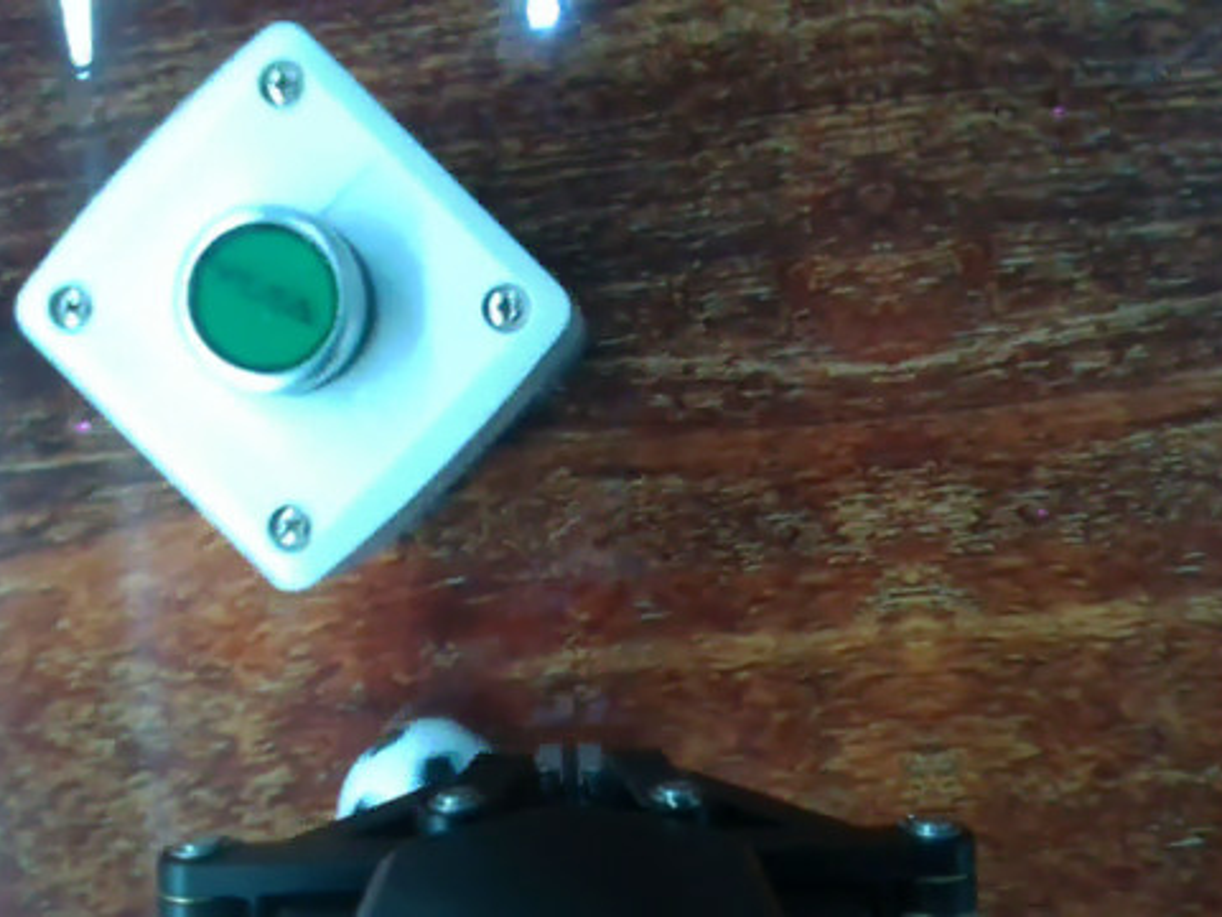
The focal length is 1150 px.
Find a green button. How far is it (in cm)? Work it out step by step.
Position in the image: (260, 276)
Edges: (189, 298), (337, 298)
Span in pixels = 337 - 189 = 148 px
Actual span: about 2.3 cm
Depth = focal length * actual span / span in pixels = 1150 * 2.3 / 148 = 17.9 cm
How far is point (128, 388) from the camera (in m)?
0.19
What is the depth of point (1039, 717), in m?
0.26
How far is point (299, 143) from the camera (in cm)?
19.2
